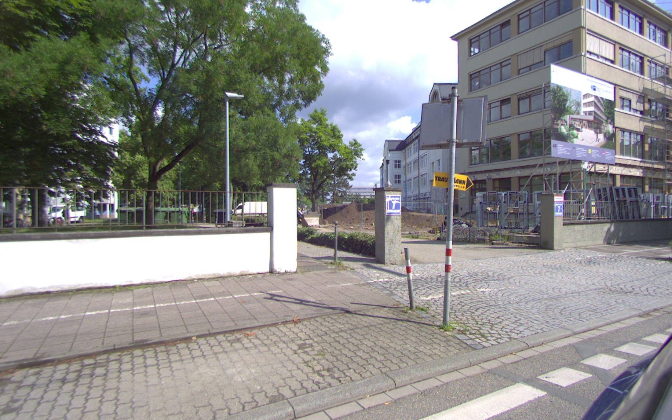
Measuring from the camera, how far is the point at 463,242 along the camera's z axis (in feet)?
52.2

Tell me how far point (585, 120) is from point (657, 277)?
29.1ft

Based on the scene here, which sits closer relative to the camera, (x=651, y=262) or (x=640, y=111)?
(x=651, y=262)

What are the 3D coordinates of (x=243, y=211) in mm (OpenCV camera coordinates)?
(-1990, 39, 7735)

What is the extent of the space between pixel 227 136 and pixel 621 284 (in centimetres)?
1039

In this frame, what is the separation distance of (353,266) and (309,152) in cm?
3081

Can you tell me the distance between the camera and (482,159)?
44.2 meters

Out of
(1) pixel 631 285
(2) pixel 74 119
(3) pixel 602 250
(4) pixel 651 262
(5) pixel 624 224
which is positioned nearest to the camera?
(1) pixel 631 285

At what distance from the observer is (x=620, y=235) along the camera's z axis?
15591 millimetres

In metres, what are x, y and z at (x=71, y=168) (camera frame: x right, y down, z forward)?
(-9.02, -1.37, 12.16)

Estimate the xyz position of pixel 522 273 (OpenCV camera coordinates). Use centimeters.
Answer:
(437, 143, 870)

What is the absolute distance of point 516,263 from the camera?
1022 centimetres

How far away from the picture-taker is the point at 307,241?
14.7m

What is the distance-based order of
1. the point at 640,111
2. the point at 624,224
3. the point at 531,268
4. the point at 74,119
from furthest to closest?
the point at 640,111
the point at 624,224
the point at 74,119
the point at 531,268

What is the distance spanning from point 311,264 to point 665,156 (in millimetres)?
49114

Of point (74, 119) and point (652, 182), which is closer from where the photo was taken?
point (74, 119)

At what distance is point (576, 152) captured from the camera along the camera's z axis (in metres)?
14.9

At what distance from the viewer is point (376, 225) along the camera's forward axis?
9698 millimetres

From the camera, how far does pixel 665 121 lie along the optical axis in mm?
38367

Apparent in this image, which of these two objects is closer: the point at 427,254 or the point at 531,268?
the point at 531,268

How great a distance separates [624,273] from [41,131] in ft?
60.0

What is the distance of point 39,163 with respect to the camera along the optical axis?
11.8 metres

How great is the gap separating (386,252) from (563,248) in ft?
25.1
